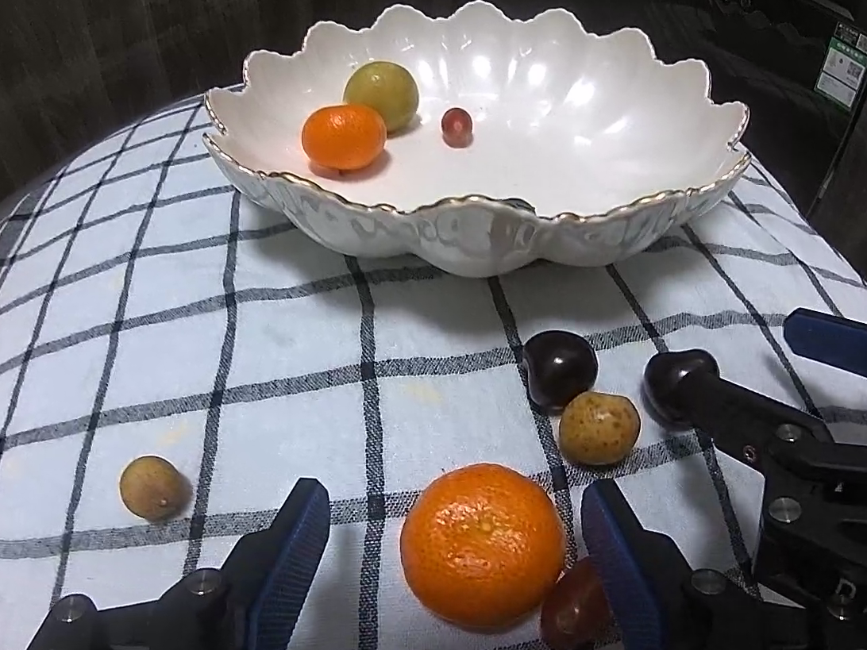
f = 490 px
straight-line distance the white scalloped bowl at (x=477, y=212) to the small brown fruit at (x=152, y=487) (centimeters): 13.6
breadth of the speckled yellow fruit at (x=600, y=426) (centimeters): 2.6
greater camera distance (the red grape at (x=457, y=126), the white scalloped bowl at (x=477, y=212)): red grape
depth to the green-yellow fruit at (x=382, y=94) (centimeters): 25.7
